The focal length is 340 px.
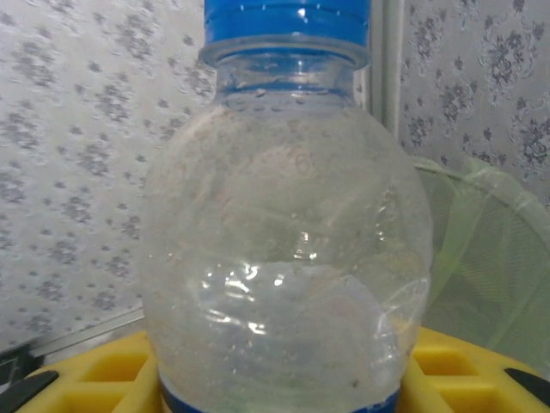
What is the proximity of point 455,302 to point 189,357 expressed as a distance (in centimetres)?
39.4

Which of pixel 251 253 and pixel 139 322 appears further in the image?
pixel 139 322

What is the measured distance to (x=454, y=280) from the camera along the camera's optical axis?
0.36 m

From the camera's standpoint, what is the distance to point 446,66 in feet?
1.29

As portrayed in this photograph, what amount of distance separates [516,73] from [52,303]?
2.382ft

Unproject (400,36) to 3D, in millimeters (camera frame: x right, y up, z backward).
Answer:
(168, 229, -448)

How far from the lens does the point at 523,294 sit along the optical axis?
260 millimetres

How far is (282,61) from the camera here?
0.06 metres

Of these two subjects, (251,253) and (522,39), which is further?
(522,39)

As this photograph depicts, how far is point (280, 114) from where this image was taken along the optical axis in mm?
67

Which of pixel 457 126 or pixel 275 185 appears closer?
pixel 275 185

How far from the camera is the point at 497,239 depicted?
0.28 metres

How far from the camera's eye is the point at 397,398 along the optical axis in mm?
62

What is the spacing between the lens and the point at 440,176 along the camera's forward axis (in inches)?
12.76

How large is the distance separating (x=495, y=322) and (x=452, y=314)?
79 millimetres

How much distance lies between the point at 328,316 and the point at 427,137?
0.48m

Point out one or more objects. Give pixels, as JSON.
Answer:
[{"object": "clear blue-capped bottle", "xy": [284, 242]}]

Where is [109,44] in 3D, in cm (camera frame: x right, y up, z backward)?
(-19.5, 19.0, -39.0)
